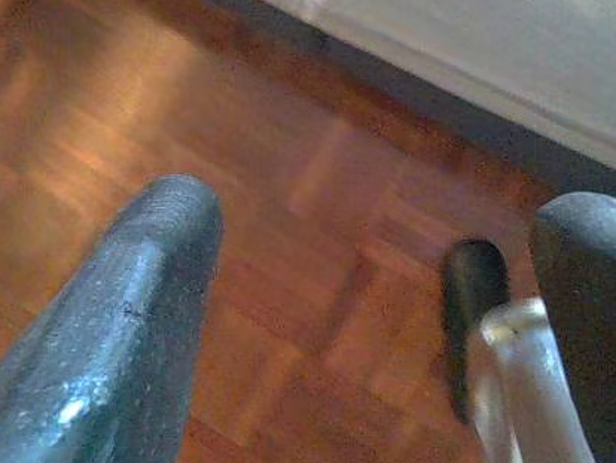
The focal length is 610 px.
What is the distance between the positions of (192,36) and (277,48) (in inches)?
3.84

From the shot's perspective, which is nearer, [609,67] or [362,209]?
[609,67]

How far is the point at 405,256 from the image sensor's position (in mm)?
667

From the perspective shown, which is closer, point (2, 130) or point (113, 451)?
point (113, 451)

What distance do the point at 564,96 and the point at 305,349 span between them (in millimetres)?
411

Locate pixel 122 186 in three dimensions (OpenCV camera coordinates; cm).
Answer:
(-21.0, -5.1, 68.9)

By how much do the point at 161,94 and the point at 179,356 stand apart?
641 mm

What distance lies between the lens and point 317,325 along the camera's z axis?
26.79 inches

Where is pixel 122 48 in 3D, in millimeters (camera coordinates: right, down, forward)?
(-212, -209, 679)

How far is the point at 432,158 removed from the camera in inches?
25.78

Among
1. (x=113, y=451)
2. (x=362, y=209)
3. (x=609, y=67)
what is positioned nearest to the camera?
(x=113, y=451)

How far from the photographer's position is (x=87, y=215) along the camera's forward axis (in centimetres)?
69.5

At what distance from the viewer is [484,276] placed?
0.65 meters

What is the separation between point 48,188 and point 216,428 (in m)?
0.33

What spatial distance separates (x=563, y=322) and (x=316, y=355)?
1.982 feet

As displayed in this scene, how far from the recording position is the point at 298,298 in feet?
2.23

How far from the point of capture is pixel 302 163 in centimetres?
66.9

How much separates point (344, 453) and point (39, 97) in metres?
0.53

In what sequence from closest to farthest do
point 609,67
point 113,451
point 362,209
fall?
point 113,451 → point 609,67 → point 362,209

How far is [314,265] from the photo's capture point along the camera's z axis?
0.68 meters

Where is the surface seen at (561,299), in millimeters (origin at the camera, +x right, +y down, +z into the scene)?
(40, 11, 93)

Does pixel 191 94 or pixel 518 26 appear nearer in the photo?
pixel 518 26

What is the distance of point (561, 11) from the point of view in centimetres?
30.6
